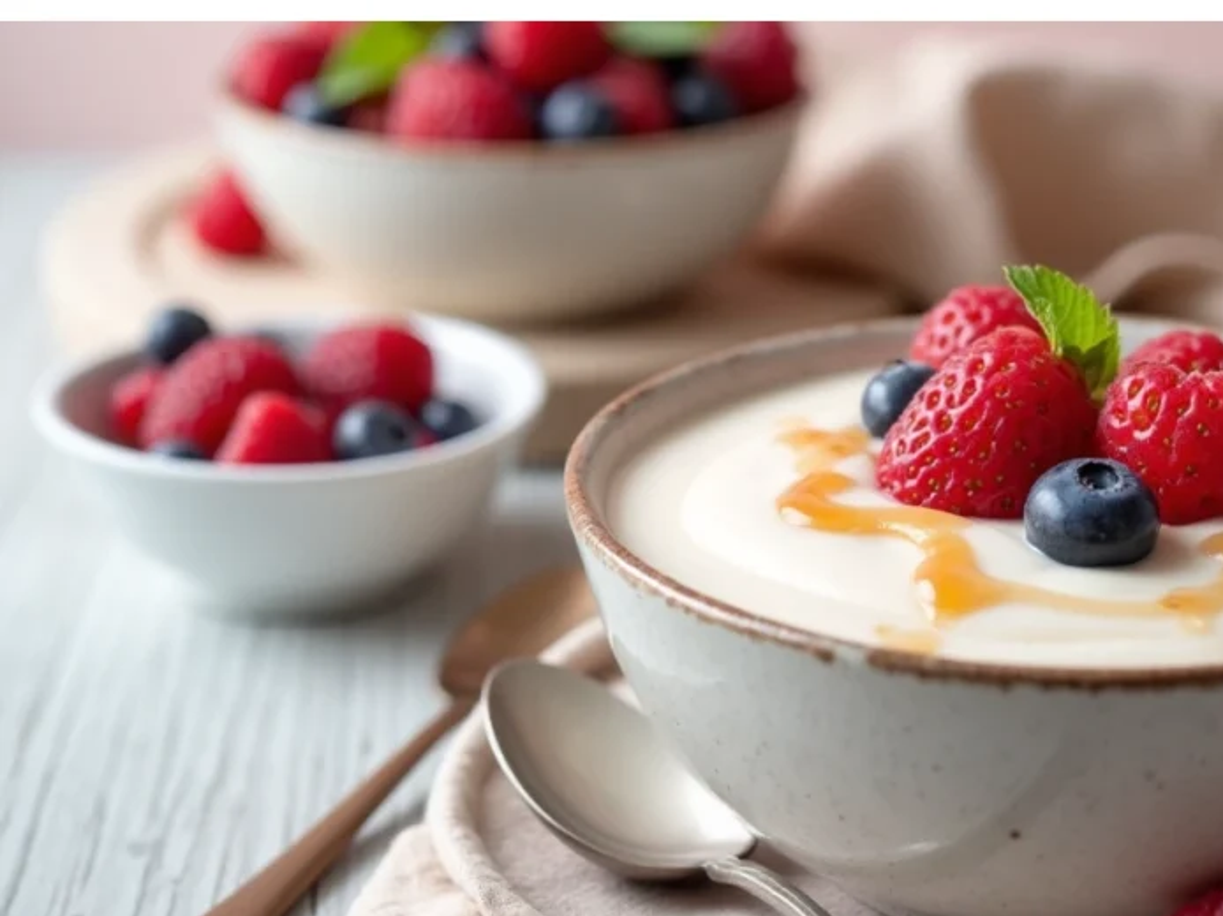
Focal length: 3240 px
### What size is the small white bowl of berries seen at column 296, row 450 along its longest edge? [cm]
~9.1 centimeters

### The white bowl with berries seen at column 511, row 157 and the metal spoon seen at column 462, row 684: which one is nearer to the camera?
the metal spoon

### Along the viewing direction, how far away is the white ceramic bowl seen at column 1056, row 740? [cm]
~43.1 centimeters

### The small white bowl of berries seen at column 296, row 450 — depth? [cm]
~62.1 centimeters

